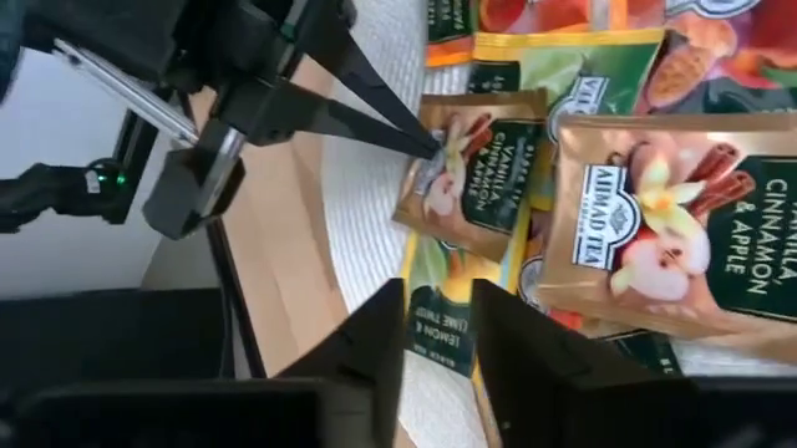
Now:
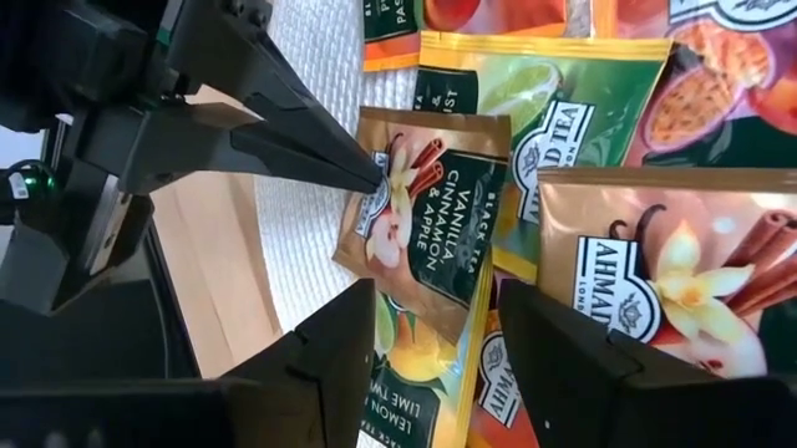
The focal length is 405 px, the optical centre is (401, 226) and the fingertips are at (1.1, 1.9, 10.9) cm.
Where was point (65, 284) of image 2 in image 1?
[190, 216]
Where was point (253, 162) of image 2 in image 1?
[342, 127]
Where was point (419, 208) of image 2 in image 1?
[472, 165]
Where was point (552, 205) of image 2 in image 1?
[567, 144]
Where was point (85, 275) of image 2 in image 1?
[198, 216]
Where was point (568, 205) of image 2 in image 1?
[579, 143]
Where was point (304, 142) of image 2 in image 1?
[381, 113]
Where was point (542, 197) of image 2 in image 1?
[560, 138]
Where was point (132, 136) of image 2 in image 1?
[258, 101]
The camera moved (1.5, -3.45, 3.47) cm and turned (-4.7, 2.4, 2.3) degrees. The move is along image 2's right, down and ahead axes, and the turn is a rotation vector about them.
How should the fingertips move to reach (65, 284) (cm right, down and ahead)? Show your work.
Same point in image 1: (190, 216)
Lens distortion: small
Corrected for the turn = (190, 216) rotated by (4.7, -2.4, -2.3) degrees = (166, 191)
Shift in x = 166 - 65 = 101 px
Pixels from centre = 166 - 401 = -235 px
Depth = (focal length * move right - pixels from centre * move ahead) / shift = (405 * 1.5 - (-235) * 3.47) / 101 = (607.5 - (-815.45)) / 101 = 1422.95 / 101 = 14.1 cm
Right of the camera: about -11.9 cm
Down from the camera: about 2.0 cm
From the fingertips = (right, down, depth) - fingertips = (-11.9, 2.0, 14.1) - (1.1, 1.9, 10.9) = (-13.0, 0.1, 3.2) cm
Would the fingertips close on that exact spot? no
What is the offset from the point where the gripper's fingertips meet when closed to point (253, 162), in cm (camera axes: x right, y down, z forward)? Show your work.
Same point in image 1: (342, 127)
Lens distortion: small
Corrected for the turn = (342, 127) rotated by (4.7, -2.4, -2.3) degrees = (318, 93)
Shift in y = 93 - 162 = -69 px
Pixels from centre = 93 - 226 = -133 px
Depth = (focal length * move down - pixels from centre * move ahead) / shift = (405 * (-3.45) - (-133) * 3.47) / (-69) = (-1397.25 - (-461.51)) / (-69) = -935.74 / (-69) = 13.6 cm
Right of the camera = (x - centre x) * depth / focal length = (253 - 401) * 13.6 / 405 = -5.0 cm
Down from the camera = (y - centre y) * depth / focal length = (162 - 226) * 13.6 / 405 = -2.1 cm
From the fingertips = (right, down, depth) - fingertips = (-5.0, -2.1, 13.6) - (1.1, 1.9, 10.9) = (-6.1, -4.0, 2.7) cm
Would the fingertips close on that exact spot? no
